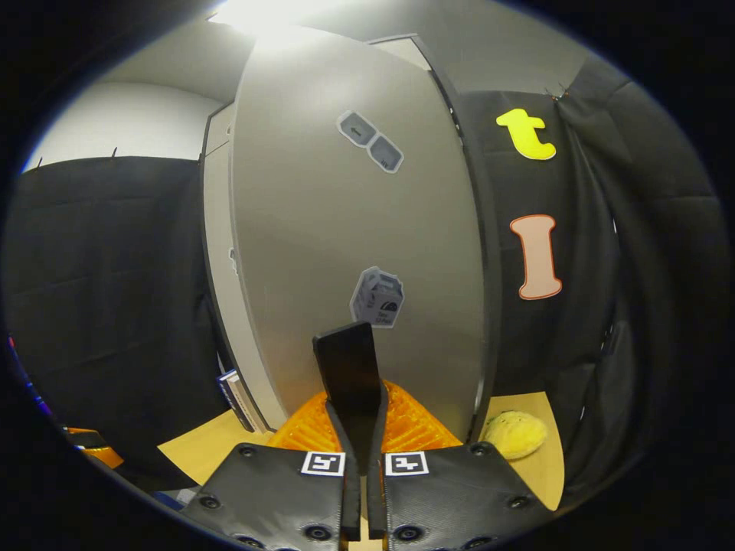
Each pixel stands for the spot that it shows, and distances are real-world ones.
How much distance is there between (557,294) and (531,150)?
566mm

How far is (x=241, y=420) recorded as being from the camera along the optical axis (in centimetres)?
60.6

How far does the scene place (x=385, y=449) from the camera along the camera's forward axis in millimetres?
74

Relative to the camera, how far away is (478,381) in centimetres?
27.5

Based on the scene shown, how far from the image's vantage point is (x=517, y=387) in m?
0.716

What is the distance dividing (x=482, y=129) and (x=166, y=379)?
186.7 centimetres

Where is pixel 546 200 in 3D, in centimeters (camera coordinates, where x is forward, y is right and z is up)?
(61.9, 58.4, 28.3)

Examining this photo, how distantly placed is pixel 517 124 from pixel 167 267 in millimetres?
1727

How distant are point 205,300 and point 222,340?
257 mm

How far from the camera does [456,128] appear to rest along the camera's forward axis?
232 millimetres

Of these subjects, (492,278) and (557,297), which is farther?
(557,297)

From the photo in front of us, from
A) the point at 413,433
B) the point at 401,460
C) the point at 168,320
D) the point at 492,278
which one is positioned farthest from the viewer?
the point at 168,320

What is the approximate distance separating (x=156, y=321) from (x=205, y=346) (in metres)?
0.329

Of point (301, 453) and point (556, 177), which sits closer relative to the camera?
point (301, 453)

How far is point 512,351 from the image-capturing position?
712mm

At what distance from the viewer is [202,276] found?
1.173 m

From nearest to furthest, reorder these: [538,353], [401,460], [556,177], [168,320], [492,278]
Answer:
[401,460], [492,278], [556,177], [538,353], [168,320]

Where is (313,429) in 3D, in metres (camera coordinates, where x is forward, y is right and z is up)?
(0.087, -0.024, -0.077)

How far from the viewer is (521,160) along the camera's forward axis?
63.1 centimetres

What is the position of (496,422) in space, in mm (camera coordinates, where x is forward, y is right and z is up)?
(474, 342, -435)

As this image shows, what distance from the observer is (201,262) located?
1.192 m

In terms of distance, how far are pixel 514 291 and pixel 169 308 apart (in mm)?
1515

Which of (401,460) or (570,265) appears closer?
(401,460)
